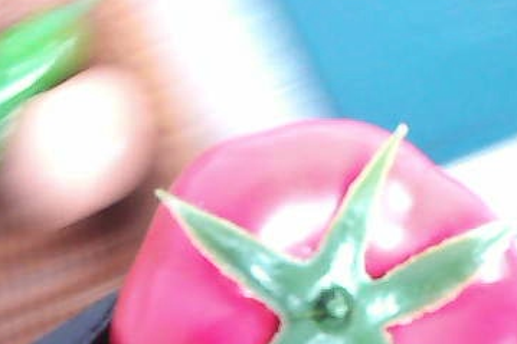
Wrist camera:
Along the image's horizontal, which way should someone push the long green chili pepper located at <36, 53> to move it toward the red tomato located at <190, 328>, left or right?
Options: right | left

right

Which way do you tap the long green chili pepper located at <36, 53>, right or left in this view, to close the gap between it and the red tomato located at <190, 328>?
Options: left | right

right

